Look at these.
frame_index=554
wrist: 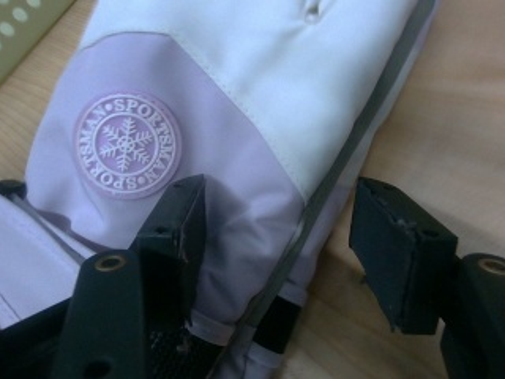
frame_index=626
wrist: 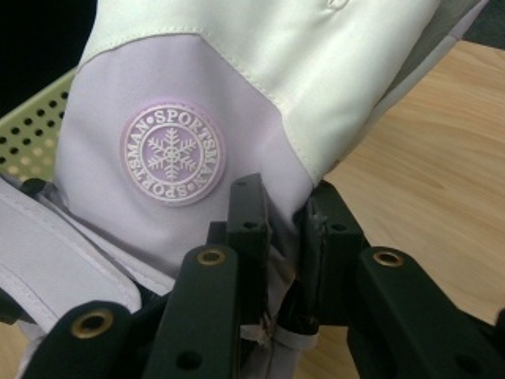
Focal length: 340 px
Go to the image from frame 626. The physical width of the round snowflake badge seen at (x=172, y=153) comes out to 27 millimeters.
